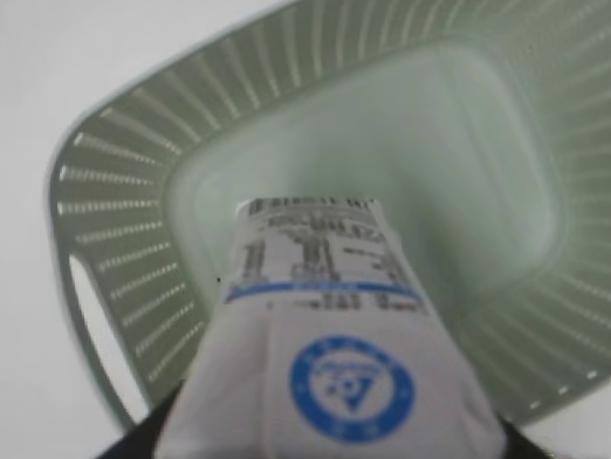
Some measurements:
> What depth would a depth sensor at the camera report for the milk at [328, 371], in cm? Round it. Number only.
7
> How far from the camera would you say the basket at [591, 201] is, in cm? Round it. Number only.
26
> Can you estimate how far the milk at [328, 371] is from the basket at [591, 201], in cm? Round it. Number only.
23
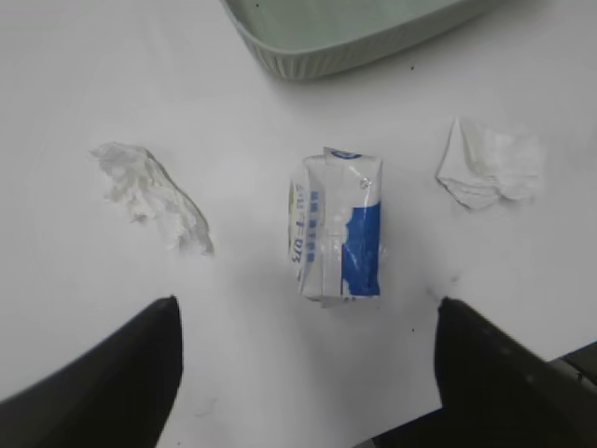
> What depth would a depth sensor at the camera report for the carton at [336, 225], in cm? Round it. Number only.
21
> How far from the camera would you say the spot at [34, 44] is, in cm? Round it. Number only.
31
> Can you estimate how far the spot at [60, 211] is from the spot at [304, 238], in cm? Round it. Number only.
19
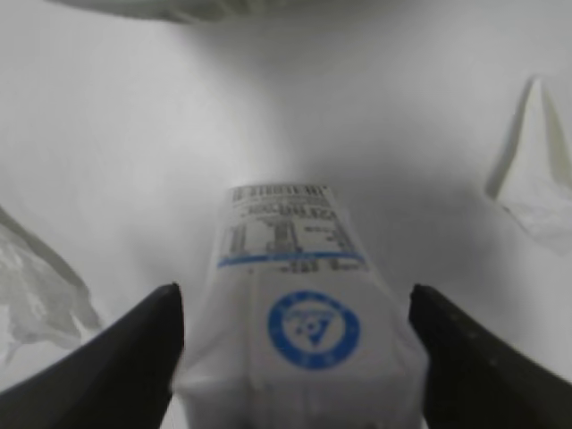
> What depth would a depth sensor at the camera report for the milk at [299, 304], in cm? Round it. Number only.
7
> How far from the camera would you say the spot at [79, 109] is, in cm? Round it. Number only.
16
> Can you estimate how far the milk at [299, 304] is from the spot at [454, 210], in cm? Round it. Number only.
12
